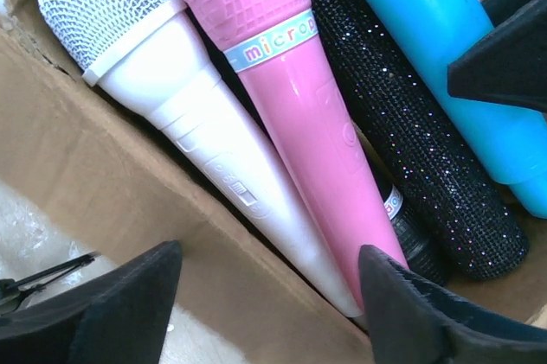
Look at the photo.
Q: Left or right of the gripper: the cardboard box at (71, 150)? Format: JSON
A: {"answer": "left"}
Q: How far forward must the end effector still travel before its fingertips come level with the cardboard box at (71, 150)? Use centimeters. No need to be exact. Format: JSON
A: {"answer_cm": 2}
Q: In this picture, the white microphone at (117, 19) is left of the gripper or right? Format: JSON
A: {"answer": "left"}
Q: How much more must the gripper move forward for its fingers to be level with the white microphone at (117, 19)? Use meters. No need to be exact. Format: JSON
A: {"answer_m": 0.05}
